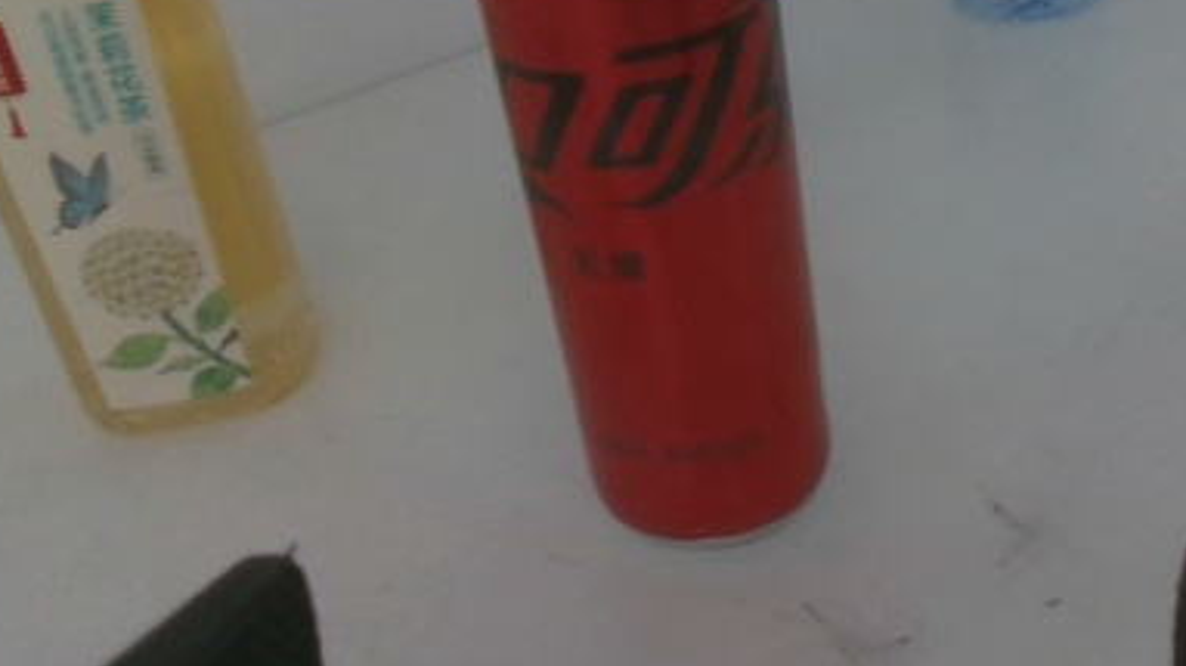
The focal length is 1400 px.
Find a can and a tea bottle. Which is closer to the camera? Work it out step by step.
Can: pixel (648, 181), depth ≈ 25.5 cm
Tea bottle: pixel (97, 100), depth ≈ 32.3 cm
Comparison: 25.5 < 32.3
Answer: can
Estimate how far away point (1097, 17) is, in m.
0.541
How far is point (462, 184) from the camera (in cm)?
48.9
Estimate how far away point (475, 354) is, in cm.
39.4
